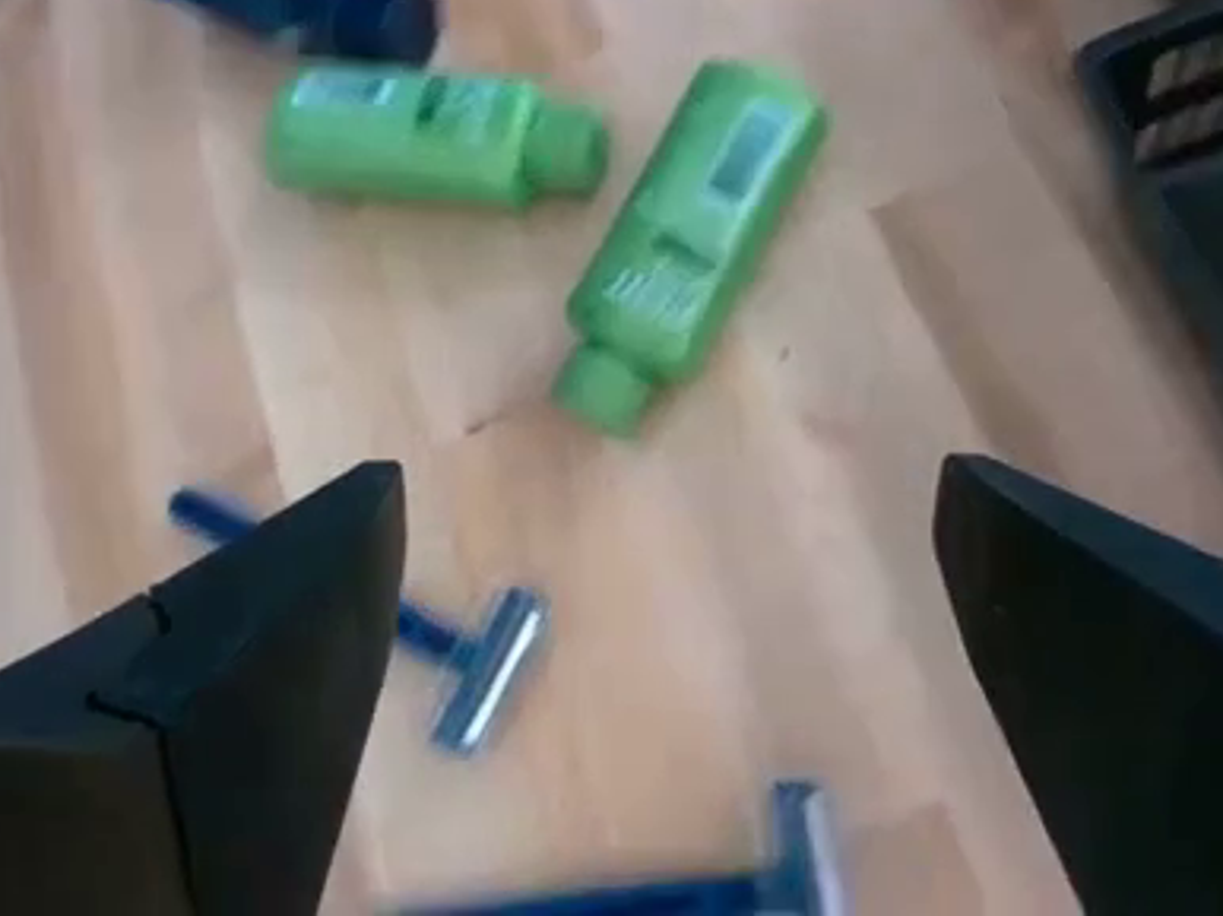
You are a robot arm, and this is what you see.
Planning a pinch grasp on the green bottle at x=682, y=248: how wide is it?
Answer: ~3.6 cm
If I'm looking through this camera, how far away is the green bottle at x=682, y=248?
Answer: ~25.1 cm
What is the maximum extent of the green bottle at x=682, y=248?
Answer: ~9.9 cm
